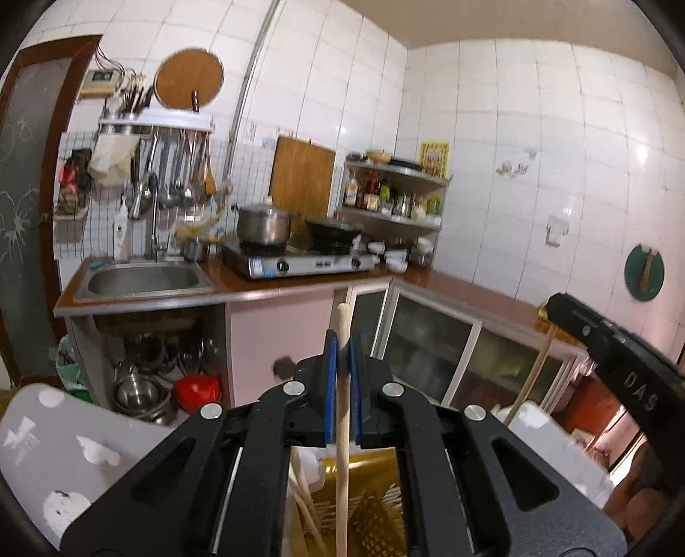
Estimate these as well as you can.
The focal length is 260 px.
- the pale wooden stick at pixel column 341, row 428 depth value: 0.106 meters
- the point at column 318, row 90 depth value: 1.419 meters
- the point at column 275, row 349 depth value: 1.105 meters
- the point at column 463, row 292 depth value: 1.381 meters
